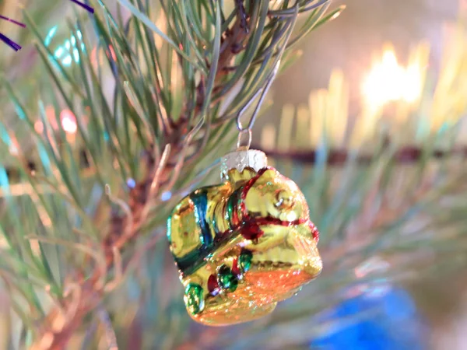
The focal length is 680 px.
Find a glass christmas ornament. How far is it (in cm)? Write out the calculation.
Pixel: (242, 242)
Opposite edges: (217, 324), (265, 156)
Size in pixels = sqrt((265 - 217)^2 + (324 - 156)^2) = 175 px
Physical size ≈ 3.9 cm
Distance from the camera = focal length * physical size / size in pixels = 680 * 3.9 / 175 = 15.2 cm
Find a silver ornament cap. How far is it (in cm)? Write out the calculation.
Pixel: (243, 161)
Opposite edges: (220, 166), (266, 156)
Size in pixels = sqrt((266 - 220)^2 + (166 - 156)^2) = 47 px
Physical size ≈ 1.1 cm
Distance from the camera = focal length * physical size / size in pixels = 680 * 1.1 / 47 = 15.9 cm
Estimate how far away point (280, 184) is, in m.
0.149
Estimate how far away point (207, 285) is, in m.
0.155
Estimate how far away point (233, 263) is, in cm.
14.9
